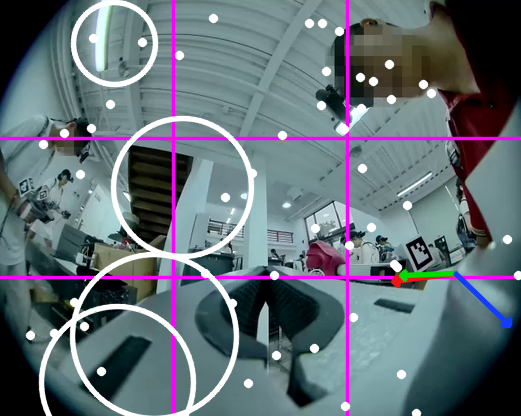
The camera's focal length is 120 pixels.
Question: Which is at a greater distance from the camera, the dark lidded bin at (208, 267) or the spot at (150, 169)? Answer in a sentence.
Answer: The spot at (150, 169), it's more distant.

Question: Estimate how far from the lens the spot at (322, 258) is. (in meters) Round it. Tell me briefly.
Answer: About 0.2 meters.

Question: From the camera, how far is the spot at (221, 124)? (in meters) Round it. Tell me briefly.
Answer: 1.5 meters, roughly.

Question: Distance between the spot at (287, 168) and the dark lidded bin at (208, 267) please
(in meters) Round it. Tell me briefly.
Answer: About 2.1 meters.

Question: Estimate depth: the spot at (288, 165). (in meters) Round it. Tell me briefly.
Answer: 2.3 meters.

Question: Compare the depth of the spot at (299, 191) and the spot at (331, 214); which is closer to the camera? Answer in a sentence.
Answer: The spot at (299, 191) is the nearer one.

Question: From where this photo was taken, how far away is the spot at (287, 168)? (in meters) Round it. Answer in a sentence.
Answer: The camera is 2.3 meters from the spot at (287, 168).

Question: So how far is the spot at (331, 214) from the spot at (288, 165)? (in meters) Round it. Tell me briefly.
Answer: Straight line: 5.0 meters.

